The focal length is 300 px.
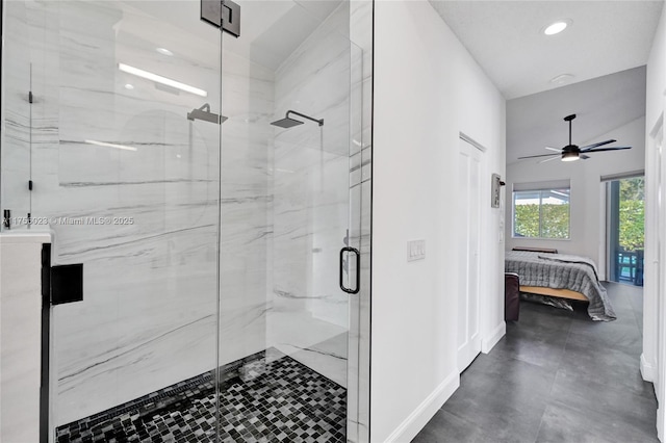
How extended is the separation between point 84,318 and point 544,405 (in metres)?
3.02

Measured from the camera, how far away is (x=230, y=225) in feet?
7.46

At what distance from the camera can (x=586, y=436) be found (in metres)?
1.83

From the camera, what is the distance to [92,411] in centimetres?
179

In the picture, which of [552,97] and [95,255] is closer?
[95,255]

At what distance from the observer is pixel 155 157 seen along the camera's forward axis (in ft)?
6.77

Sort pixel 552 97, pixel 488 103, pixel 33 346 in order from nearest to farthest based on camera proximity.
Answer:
pixel 33 346, pixel 488 103, pixel 552 97

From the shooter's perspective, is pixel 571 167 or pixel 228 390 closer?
pixel 228 390

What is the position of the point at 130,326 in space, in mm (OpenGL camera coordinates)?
(-1312, -678, -1974)

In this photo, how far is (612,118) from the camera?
204 inches

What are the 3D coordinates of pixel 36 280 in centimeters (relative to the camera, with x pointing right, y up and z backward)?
(-59, -12, -60)

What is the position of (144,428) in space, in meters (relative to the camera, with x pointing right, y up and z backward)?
(-1.10, -1.21, -1.77)

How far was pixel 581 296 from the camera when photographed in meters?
4.29

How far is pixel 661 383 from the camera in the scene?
1867 mm

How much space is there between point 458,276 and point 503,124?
201 cm

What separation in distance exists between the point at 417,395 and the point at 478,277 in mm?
1433

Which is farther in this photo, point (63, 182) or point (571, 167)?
point (571, 167)

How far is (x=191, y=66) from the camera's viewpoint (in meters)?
2.12

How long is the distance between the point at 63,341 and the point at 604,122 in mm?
7636

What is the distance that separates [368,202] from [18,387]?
4.30ft

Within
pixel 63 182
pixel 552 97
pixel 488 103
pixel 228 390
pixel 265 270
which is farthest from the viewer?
pixel 552 97

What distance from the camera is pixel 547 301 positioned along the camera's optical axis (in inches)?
178

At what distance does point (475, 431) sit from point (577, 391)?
1050mm
